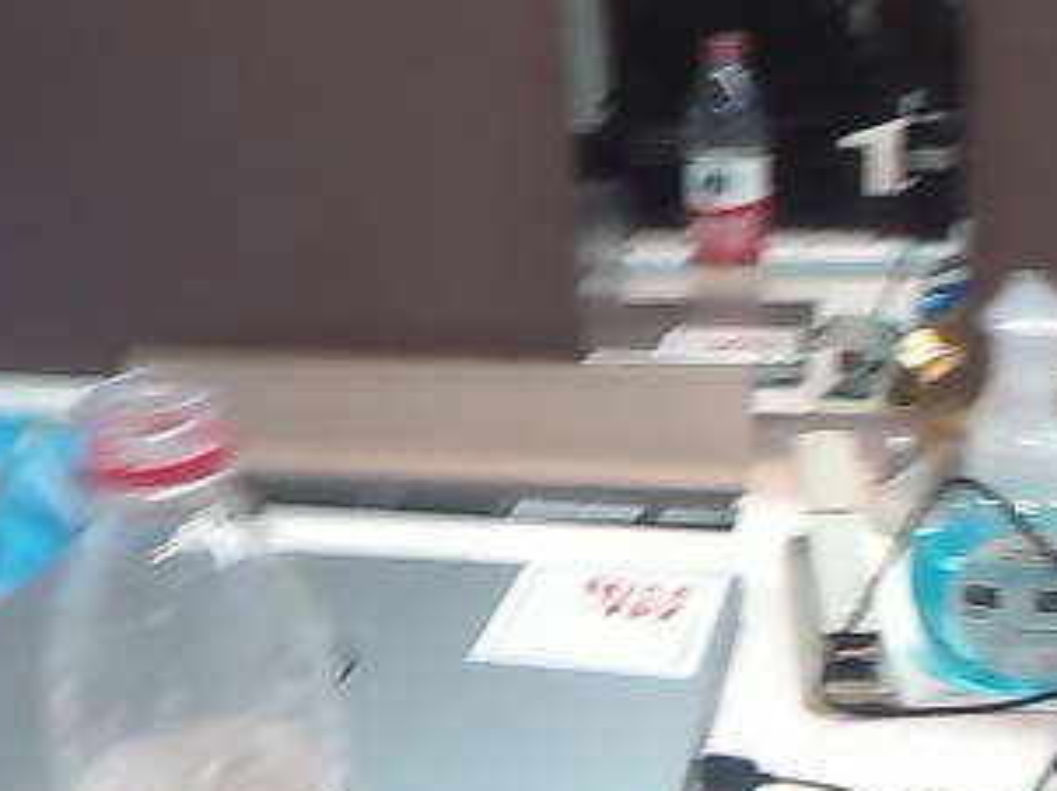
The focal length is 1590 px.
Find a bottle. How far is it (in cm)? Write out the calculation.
Position in the image: (194, 656)
Opposite edges: (58, 775), (342, 739)
Size in pixels = sqrt((342 - 58)^2 + (775 - 739)^2) = 286 px
Physical size ≈ 6.3 cm
Depth = focal length * physical size / size in pixels = 1590 * 6.3 / 286 = 35.0 cm
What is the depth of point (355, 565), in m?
0.723
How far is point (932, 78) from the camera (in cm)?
78.6
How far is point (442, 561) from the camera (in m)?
0.720
